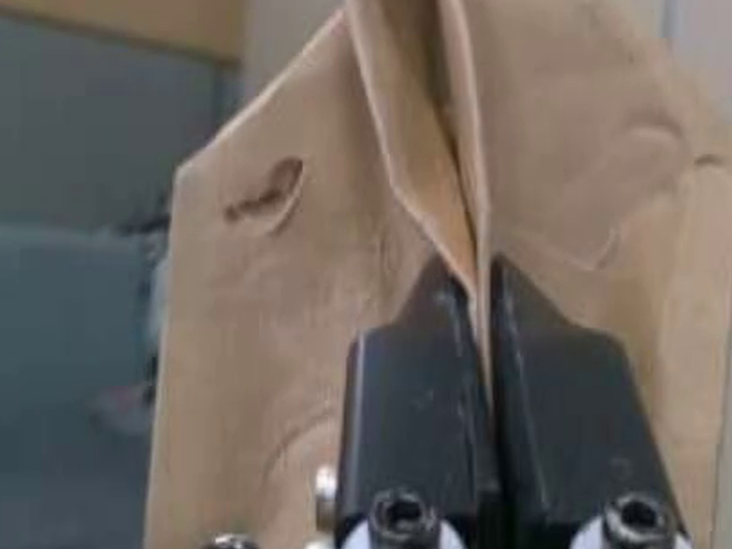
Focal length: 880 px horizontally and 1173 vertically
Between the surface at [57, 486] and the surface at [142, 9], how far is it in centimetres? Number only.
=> 81.9
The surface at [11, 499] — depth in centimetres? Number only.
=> 112.8
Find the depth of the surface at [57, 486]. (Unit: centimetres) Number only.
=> 112.2
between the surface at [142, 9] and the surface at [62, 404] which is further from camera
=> surface at [142, 9]
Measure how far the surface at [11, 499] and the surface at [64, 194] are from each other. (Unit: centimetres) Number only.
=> 62.4
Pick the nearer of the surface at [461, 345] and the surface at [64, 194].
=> surface at [461, 345]
